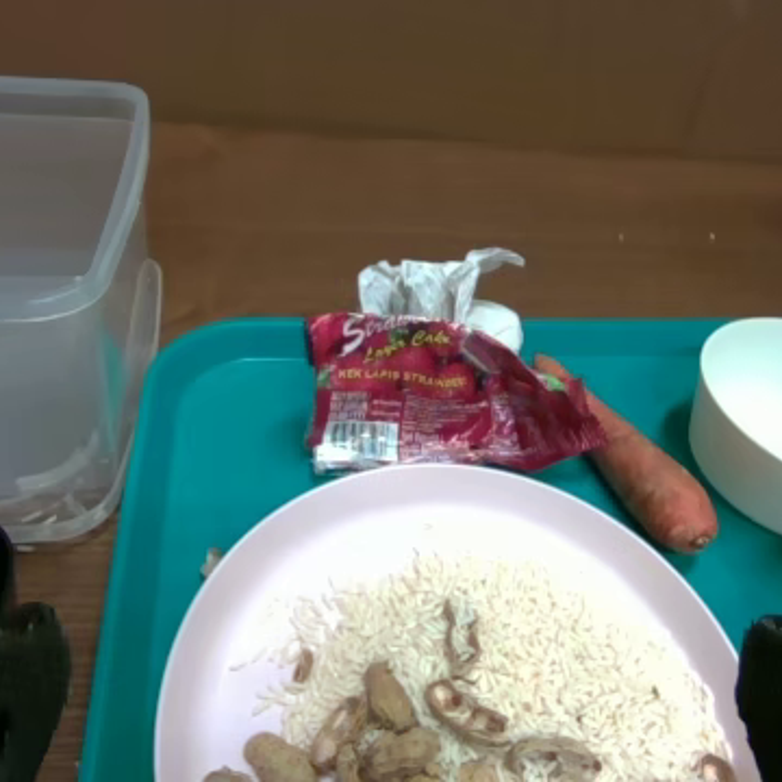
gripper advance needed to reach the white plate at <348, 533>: 0.143 meters
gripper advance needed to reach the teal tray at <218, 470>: 0.182 meters
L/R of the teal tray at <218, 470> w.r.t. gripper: Left
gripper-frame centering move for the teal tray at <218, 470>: Left 0.080 meters, then down 0.088 meters
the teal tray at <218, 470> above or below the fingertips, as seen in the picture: Above
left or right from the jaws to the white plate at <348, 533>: Left
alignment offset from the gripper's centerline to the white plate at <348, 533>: Left 0.022 meters, then down 0.091 meters
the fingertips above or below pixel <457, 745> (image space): Above
